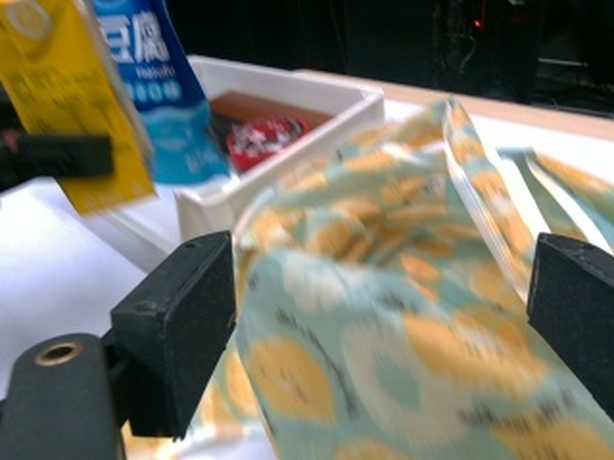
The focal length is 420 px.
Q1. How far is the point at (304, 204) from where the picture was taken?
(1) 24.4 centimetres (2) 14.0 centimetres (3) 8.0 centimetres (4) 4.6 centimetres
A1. 1

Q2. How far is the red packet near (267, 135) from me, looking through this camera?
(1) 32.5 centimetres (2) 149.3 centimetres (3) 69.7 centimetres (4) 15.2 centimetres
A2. 1

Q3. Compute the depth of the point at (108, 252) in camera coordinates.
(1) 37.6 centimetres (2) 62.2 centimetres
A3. 1

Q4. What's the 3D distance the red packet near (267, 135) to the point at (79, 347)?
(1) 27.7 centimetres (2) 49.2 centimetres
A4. 1

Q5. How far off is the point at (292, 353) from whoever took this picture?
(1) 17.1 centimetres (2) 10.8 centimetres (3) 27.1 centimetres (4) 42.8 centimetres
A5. 1

